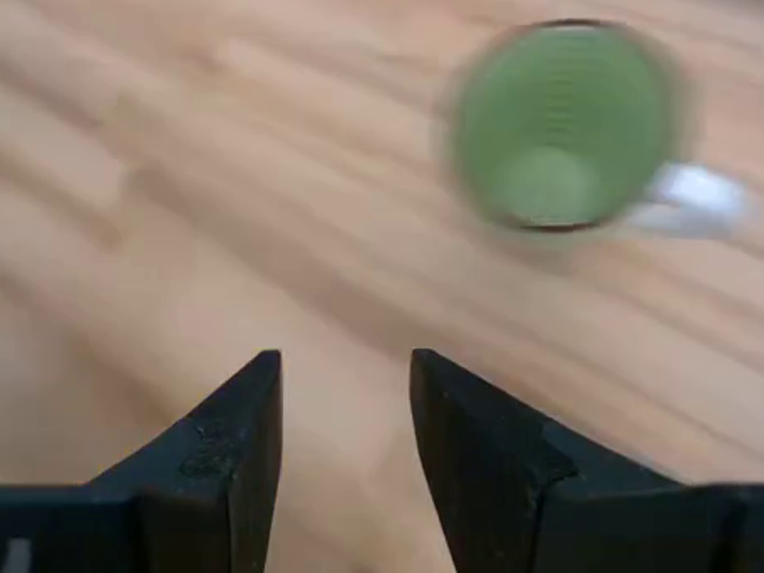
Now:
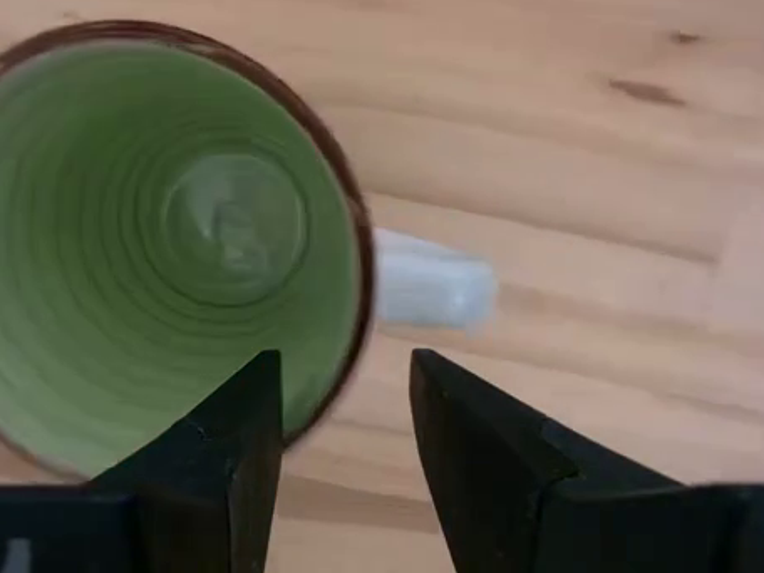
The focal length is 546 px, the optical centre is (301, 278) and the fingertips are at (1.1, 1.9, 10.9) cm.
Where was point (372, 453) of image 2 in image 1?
[593, 389]
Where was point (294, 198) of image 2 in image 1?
[576, 181]
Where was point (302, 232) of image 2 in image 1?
[580, 200]
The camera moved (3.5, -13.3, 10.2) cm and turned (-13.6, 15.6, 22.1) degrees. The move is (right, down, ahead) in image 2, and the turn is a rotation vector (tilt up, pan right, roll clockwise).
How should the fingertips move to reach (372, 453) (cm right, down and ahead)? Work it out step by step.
In image 1: (593, 389)
Lens distortion: small
With the camera's turn undone = (593, 389) rotated by (13.6, -15.6, -22.1) degrees = (420, 176)
Shift in y = 176 - 453 = -277 px
Pixels from centre = 176 - 278 = -102 px
Depth = (focal length * move down - pixels from centre * move ahead) / shift = (546 * (-13.3) - (-102) * 10.2) / (-277) = (-7261.8 - (-1040.4)) / (-277) = -6221.4 / (-277) = 22.5 cm
Right of the camera = (x - centre x) * depth / focal length = (372 - 301) * 22.5 / 546 = 2.9 cm
Down from the camera = (y - centre y) * depth / focal length = (453 - 278) * 22.5 / 546 = 7.2 cm
From the fingertips = (right, down, depth) - fingertips = (2.9, 7.2, 22.5) - (1.1, 1.9, 10.9) = (1.8, 5.3, 11.6) cm
Would closing now pinch that exact spot? no
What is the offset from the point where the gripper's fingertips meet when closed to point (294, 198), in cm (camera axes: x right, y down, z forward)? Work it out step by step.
In image 1: (576, 181)
Lens distortion: small
With the camera's turn undone = (576, 181) rotated by (13.6, -15.6, -22.1) degrees = (347, -16)
Shift in y = -16 - 198 = -214 px
Pixels from centre = -16 - 278 = -294 px
Depth = (focal length * move down - pixels from centre * move ahead) / shift = (546 * (-13.3) - (-294) * 10.2) / (-214) = (-7261.8 - (-2998.8)) / (-214) = -4263 / (-214) = 19.9 cm
Right of the camera = (x - centre x) * depth / focal length = (294 - 301) * 19.9 / 546 = -0.3 cm
Down from the camera = (y - centre y) * depth / focal length = (198 - 278) * 19.9 / 546 = -2.9 cm
From the fingertips = (right, down, depth) - fingertips = (-0.3, -2.9, 19.9) - (1.1, 1.9, 10.9) = (-1.4, -4.8, 9.0) cm
Would closing now pinch that exact spot? no
